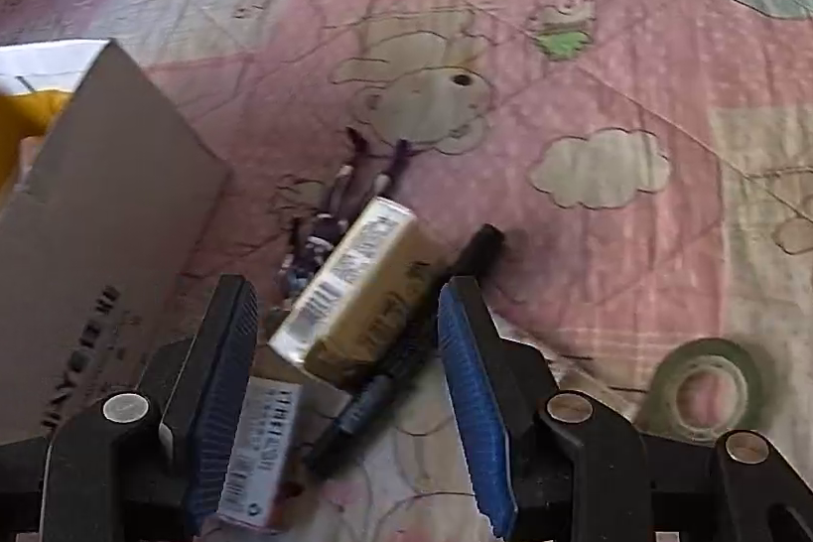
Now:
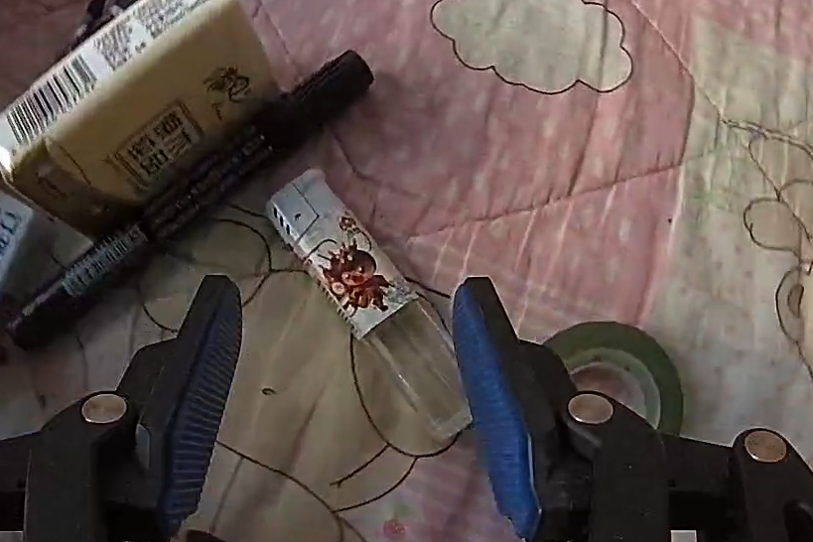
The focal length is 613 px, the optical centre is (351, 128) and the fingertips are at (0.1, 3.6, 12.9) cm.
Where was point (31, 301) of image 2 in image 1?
[308, 445]
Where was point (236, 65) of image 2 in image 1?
[421, 258]
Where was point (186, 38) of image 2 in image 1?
[389, 252]
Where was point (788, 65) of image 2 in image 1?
[785, 113]
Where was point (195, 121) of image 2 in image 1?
[403, 300]
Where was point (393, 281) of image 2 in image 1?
[555, 360]
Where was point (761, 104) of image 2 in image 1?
[770, 153]
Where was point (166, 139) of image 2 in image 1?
[388, 316]
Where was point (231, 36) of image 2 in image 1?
[415, 242]
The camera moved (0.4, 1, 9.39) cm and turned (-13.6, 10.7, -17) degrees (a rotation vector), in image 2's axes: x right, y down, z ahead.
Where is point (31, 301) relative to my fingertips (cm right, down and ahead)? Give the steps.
Same point in image 1: (308, 445)
Lens distortion: too large to triangulate
Depth ≈ 15.4 cm
Right of the camera ≈ -9.2 cm
Down from the camera ≈ 5.0 cm
From the fingertips = (right, down, depth) − fingertips = (-9.2, 5.0, 15.4) − (0.1, 3.6, 12.9) = (-9.3, 1.4, 2.5) cm
Between the fingers? no
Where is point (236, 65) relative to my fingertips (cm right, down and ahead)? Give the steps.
Same point in image 1: (421, 258)
Lens distortion: small
Without the rotation = (421, 258) rotated by (13.6, -10.7, 17) degrees = (288, 110)
Disparity in x = 288 − 236 = 52 px
Pixels from centre = 288 − 351 = -63 px
Depth = (focal length × move right − pixels from centre × move ahead) / disparity = (613 × 0.4 − (-63) × 9.39) / 52 = (245.2 − (-591.57)) / 52 = 836.77 / 52 = 16.1 cm
Right of the camera = (x − centre x) × depth / focal length = (236 − 351) × 16.1 / 613 = -3.0 cm
Down from the camera = (y − centre y) × depth / focal length = (65 − 128) × 16.1 / 613 = -1.7 cm
From the fingertips = (right, down, depth) − fingertips = (-3.0, -1.7, 16.1) − (0.1, 3.6, 12.9) = (-3.1, -5.3, 3.2) cm
Between the fingers? no
